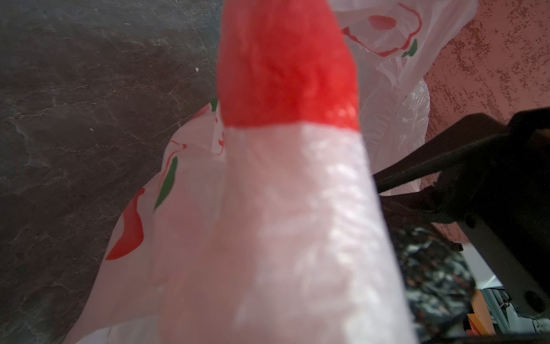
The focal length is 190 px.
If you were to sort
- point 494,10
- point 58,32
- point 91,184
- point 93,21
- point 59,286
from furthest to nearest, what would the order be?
1. point 494,10
2. point 93,21
3. point 58,32
4. point 91,184
5. point 59,286

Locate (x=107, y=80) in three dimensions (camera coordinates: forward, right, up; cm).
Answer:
(23.0, -19.7, 10.1)

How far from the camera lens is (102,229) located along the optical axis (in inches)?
7.31

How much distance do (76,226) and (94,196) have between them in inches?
1.08

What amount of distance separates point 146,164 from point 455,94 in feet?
2.252

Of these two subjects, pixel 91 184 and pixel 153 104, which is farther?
pixel 153 104

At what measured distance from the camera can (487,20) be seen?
0.421 metres

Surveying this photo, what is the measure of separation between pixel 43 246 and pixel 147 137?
0.128 metres

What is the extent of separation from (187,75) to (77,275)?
26.1 centimetres

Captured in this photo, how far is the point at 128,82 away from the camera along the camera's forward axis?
0.243 m

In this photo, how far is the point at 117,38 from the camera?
25.1 cm

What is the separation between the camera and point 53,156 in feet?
0.594

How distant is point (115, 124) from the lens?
220 millimetres

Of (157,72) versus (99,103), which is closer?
(99,103)

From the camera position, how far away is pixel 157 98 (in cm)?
25.9

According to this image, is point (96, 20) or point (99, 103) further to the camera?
point (96, 20)

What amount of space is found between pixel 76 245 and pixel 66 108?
13.0 centimetres

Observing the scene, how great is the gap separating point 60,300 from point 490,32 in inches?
31.61

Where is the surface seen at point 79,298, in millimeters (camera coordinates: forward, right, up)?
(164, -164, -102)

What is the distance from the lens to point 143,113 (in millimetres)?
242

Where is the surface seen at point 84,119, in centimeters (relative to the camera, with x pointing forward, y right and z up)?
(20.4, -19.9, 5.1)

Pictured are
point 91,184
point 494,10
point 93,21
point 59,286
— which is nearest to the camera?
point 59,286

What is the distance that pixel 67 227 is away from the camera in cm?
17.3
